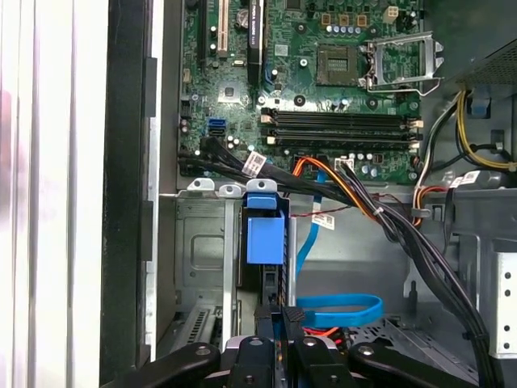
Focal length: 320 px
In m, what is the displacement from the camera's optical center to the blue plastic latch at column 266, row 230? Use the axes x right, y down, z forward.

(0.006, 0.018, 0.183)

